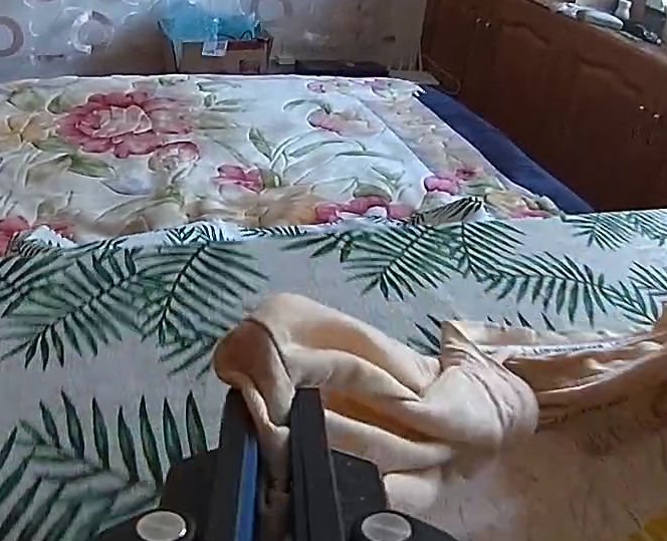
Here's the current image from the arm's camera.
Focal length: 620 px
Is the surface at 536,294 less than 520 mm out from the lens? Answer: Yes
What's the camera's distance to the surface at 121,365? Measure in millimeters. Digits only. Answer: 287
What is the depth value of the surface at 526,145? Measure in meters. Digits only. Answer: 1.862
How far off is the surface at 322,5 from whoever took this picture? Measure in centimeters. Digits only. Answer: 200.9
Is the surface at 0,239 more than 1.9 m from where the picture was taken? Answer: No
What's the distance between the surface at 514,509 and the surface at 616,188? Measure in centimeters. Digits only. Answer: 152.8
